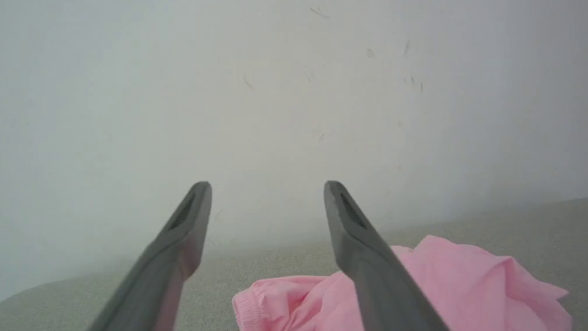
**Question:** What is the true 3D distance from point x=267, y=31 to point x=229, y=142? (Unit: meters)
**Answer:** 0.186 m.

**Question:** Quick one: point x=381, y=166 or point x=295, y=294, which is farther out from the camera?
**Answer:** Point x=381, y=166.

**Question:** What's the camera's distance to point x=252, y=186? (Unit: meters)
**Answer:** 0.521 m.

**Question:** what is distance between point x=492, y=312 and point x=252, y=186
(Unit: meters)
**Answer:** 0.383 m.

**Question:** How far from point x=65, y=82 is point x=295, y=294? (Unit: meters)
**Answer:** 0.448 m.

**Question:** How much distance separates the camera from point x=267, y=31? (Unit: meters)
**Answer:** 0.432 m.

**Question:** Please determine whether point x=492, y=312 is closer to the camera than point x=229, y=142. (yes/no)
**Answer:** Yes.

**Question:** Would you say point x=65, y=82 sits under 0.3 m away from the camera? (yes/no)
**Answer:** No.

